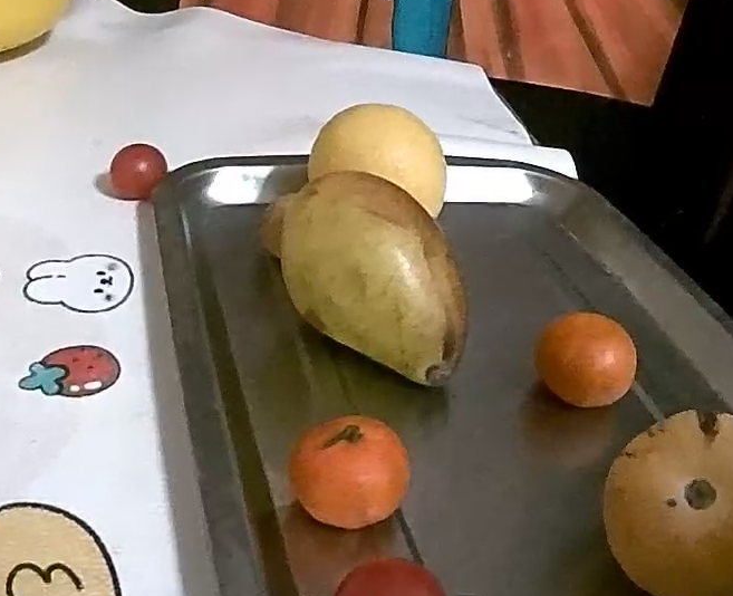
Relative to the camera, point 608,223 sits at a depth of 36.5 cm.
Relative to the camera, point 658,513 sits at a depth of 17.8 cm.
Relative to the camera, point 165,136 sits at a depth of 41.4 cm.
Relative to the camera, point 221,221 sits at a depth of 33.5 cm.
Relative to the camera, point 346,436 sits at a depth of 19.9 cm.
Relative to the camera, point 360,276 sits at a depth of 24.7 cm.
